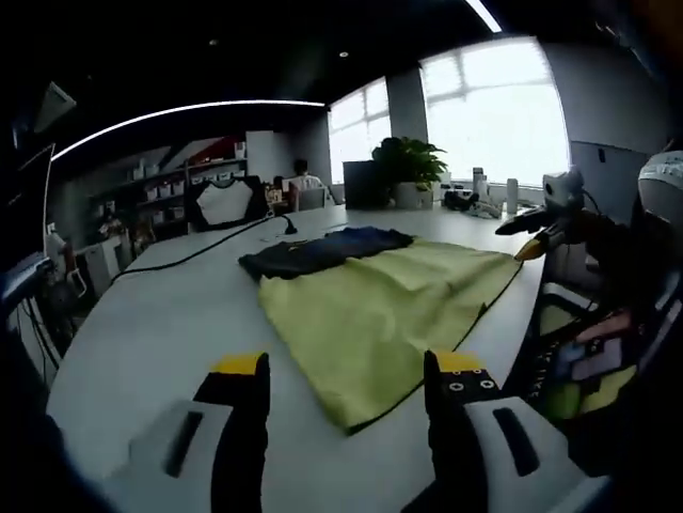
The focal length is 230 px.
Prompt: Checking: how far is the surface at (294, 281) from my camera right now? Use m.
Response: 0.298

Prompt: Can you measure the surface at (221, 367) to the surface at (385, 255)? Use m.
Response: 0.319

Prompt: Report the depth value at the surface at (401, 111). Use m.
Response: 2.645

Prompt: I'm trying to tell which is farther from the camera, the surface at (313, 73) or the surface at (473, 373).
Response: surface at (313, 73)

